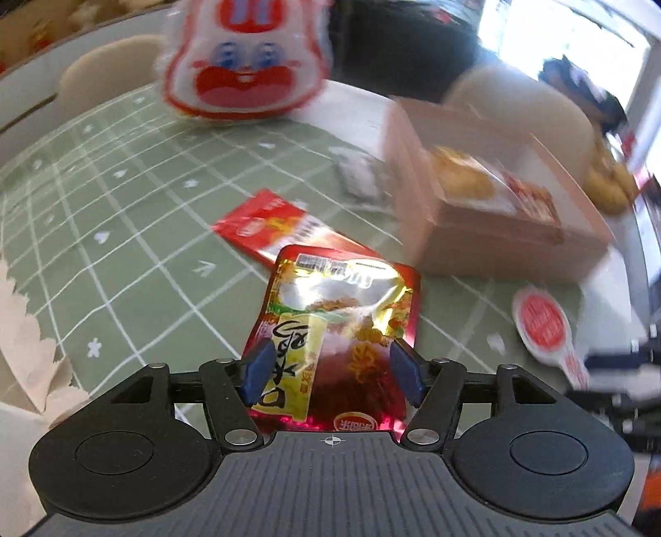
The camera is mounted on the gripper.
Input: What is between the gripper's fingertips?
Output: A shiny red and gold food packet is between the blue fingertips, lying on the table.
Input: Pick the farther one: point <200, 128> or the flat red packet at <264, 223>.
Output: Point <200, 128>
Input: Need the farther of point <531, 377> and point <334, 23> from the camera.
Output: Point <334, 23>
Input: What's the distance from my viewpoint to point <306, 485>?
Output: 0.046 meters
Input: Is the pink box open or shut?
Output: The pink box is open at the top.
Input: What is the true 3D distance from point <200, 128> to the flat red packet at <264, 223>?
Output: 0.220 meters
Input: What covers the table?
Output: A green tablecloth with a white grid pattern and small white motifs covers it.
